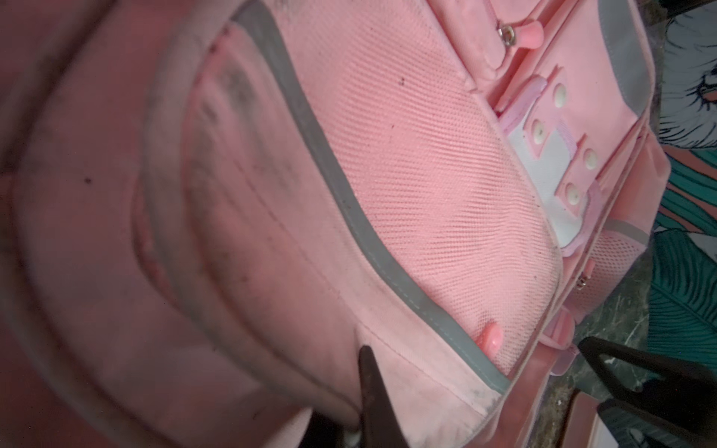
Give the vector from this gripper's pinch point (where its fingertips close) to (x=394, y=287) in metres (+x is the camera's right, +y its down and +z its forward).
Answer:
(0.019, -0.023, 0.012)

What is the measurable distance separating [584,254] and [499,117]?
0.403 ft

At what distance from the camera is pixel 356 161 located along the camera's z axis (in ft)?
0.297

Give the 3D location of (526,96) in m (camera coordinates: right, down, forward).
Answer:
(0.092, -0.058, 0.131)

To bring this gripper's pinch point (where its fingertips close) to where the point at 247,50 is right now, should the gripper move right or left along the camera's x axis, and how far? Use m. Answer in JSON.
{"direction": "left", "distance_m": 0.025}

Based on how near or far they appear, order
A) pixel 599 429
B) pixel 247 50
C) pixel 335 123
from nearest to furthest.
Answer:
pixel 247 50
pixel 335 123
pixel 599 429

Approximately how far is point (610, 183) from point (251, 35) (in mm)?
245

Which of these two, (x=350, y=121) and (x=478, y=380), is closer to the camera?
(x=350, y=121)

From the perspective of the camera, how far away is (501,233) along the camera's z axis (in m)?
0.130

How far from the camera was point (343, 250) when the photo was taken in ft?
0.309

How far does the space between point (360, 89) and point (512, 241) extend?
0.111 meters

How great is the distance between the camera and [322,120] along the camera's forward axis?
0.265ft

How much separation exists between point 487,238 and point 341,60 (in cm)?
10.2

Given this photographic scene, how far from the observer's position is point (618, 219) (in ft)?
0.634

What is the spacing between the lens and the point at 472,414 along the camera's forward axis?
0.440 ft

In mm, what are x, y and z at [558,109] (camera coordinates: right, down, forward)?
(123, -59, 149)

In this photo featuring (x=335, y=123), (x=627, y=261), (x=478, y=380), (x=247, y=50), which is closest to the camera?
(x=247, y=50)

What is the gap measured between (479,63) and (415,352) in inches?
4.91

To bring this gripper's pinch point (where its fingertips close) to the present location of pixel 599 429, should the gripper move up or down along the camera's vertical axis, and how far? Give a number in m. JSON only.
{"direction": "down", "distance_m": 0.183}

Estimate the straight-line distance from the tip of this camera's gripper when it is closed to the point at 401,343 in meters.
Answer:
0.028

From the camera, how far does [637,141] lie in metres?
0.192

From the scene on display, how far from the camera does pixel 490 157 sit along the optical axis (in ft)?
0.392

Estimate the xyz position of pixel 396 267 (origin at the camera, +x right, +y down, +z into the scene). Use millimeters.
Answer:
(19, 20, 106)

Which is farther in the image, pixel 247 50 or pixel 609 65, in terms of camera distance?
pixel 609 65

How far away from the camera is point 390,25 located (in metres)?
0.088

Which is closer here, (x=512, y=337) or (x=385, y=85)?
(x=385, y=85)

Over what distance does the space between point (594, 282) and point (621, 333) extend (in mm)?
328
